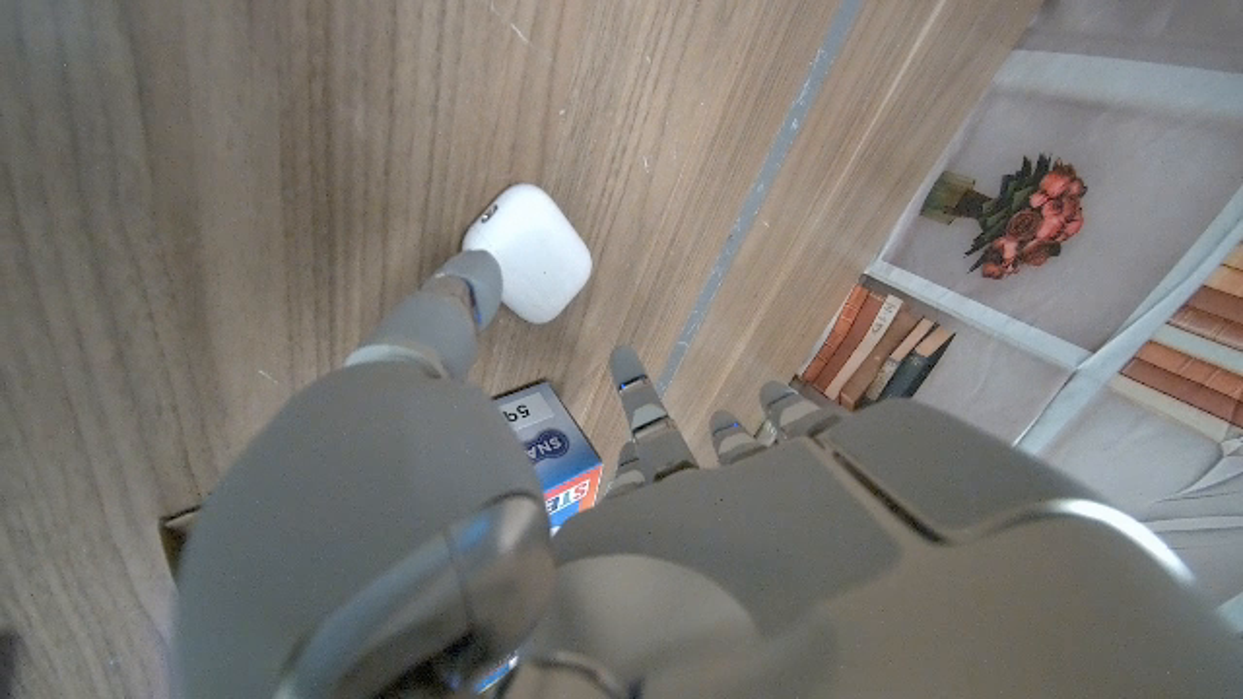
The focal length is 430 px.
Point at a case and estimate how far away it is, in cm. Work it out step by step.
Location: (529, 253)
Opposite edges: (492, 205), (567, 301)
Size in the image = sqrt((567 - 492)^2 + (301 - 205)^2) = 122 px
Real size ≈ 5.2 cm
Distance from the camera = focal length * real size / size in the image = 430 * 5.2 / 122 = 18.3 cm
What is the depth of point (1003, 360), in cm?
39.8
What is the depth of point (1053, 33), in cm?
36.1
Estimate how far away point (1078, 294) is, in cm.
36.1
